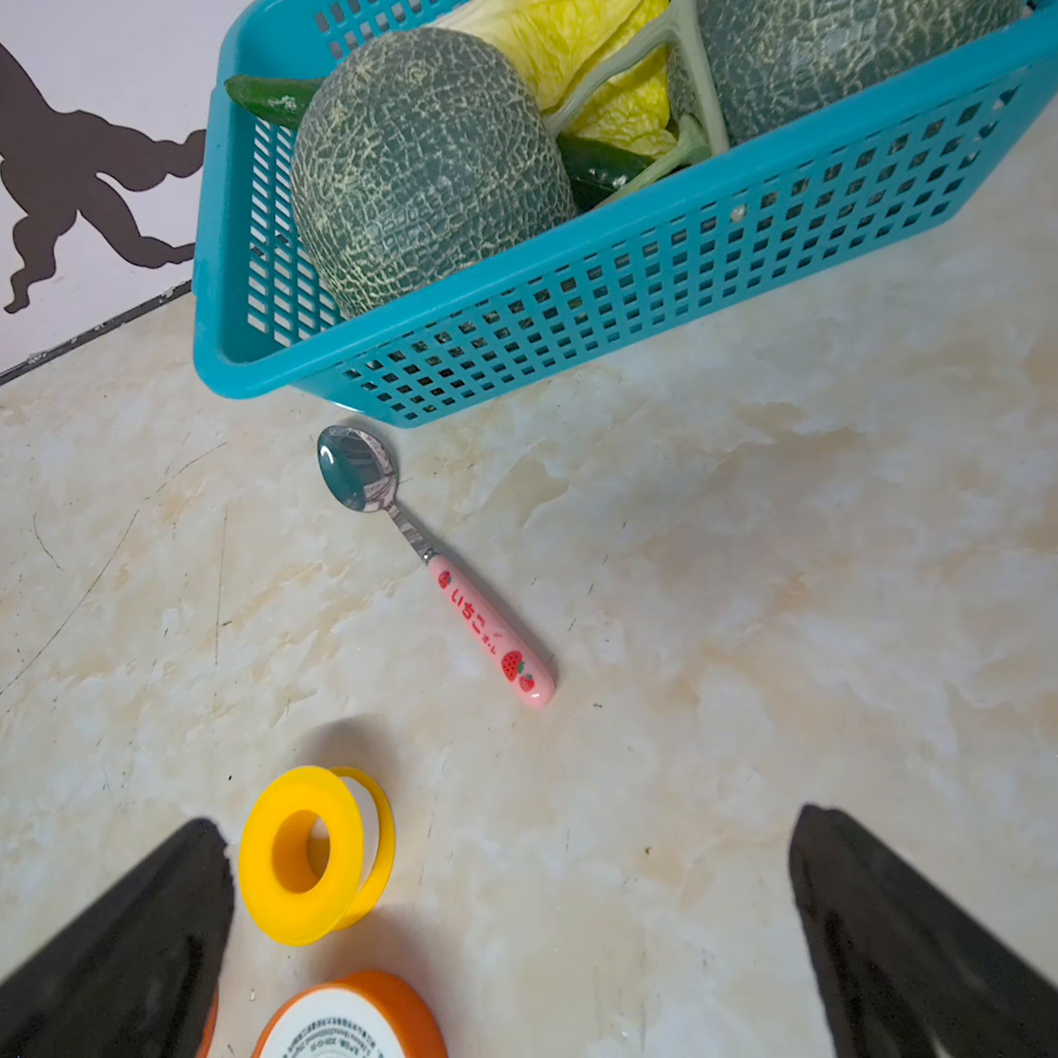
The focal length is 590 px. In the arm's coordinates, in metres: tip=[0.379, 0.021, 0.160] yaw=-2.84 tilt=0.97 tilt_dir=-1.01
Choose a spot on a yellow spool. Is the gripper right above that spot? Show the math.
Yellow spool: pixel (301, 901)
Where the gripper would land: (656, 837)
Error right in the picture ≈ -0.134 m
Error up in the picture ≈ -0.022 m
Picture right, in the arm's axes = (cos(yaw), sin(yaw)) = (cos(-2.84), sin(-2.84)) = (-0.955, -0.297)
Picture up, in the arm's axes = (-sin(yaw), cos(yaw)) = (0.297, -0.955)
Move = error right * picture right + error up * picture up = -0.134 * (-0.955, -0.297) + (-0.022) * (0.297, -0.955) = (0.121, 0.061) m
New position = tip + move = (0.379, 0.021) + (0.121, 0.061) = (0.500, 0.082) m
Length of the move = sqrt(0.121^2 + 0.061^2) = 0.136 m
Lined up (within 0.02 m)? 0.136 >= 0.02, so no
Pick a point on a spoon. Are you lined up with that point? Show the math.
Spoon: pixel (360, 472)
Where the gripper would land: (656, 837)
Error right in the picture ≈ -0.129 m
Error up in the picture ≈ 0.152 m
Picture right, in the arm's axes = (cos(yaw), sin(yaw)) = (cos(-2.84), sin(-2.84)) = (-0.955, -0.297)
Picture up, in the arm's axes = (-sin(yaw), cos(yaw)) = (0.297, -0.955)
Move = error right * picture right + error up * picture up = -0.129 * (-0.955, -0.297) + 0.152 * (0.297, -0.955) = (0.168, -0.107) m
New position = tip + move = (0.379, 0.021) + (0.168, -0.107) = (0.547, -0.086) m
Length of the move = sqrt(0.168^2 + (-0.107)^2) = 0.199 m
Lined up (within 0.02 m)? 0.199 >= 0.02, so no
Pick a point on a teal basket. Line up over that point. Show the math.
Teal basket: pixel (865, 174)
Where the gripper would land: (656, 837)
Error right in the picture ≈ 0.102 m
Error up in the picture ≈ 0.194 m
Picture right, in the arm's axes = (cos(yaw), sin(yaw)) = (cos(-2.84), sin(-2.84)) = (-0.955, -0.297)
Picture up, in the arm's axes = (-sin(yaw), cos(yaw)) = (0.297, -0.955)
Move = error right * picture right + error up * picture up = 0.102 * (-0.955, -0.297) + 0.194 * (0.297, -0.955) = (-0.040, -0.216) m
New position = tip + move = (0.379, 0.021) + (-0.040, -0.216) = (0.339, -0.195) m
Length of the move = sqrt((-0.040)^2 + (-0.216)^2) = 0.220 m
Lined up before the move (within 0.02 m)? 0.220 >= 0.02, so no
